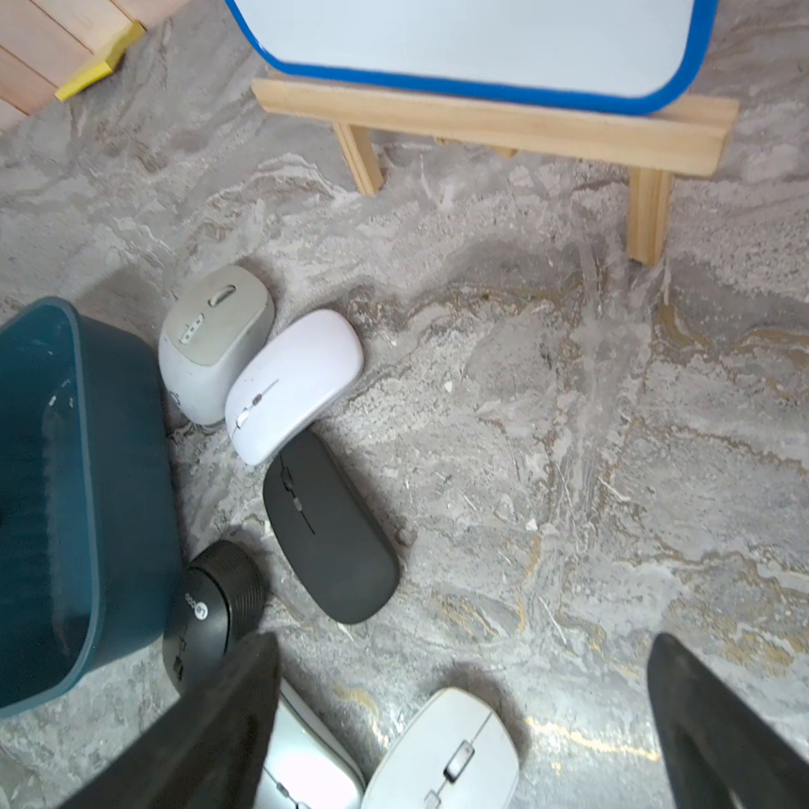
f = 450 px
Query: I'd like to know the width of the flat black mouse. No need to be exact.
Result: 0.06 metres
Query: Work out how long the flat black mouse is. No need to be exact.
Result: 0.11 metres
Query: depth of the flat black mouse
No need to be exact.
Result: 0.26 metres
